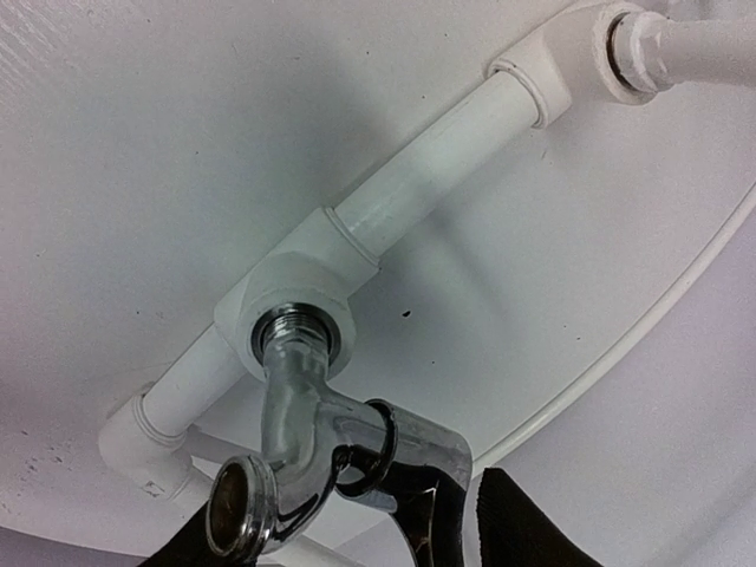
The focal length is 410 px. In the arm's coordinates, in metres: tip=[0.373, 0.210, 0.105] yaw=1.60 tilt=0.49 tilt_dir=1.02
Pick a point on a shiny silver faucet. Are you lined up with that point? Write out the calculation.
Shiny silver faucet: at (390, 460)
Where the gripper would land: (378, 487)
Gap right in the picture ≈ 0.004 m
Gap up in the picture ≈ 0.011 m
Picture right, in the arm's axes = (cos(yaw), sin(yaw)) = (cos(1.60), sin(1.60)) = (-0.029, 1.000)
Picture up, in the arm's axes = (-sin(yaw), cos(yaw)) = (-1.000, -0.029)
Move = gap right × picture right + gap up × picture up = 0.004 × (-0.029, 1.000) + 0.011 × (-1.000, -0.029) = (-0.011, 0.004) m
Goal = tip + move = (0.373, 0.210) + (-0.011, 0.004) = (0.362, 0.214) m
Length of the move = √((-0.011)² + 0.004²) = 0.012 m
Lined up (within 0.02 m)? 0.012 < 0.02, so yes
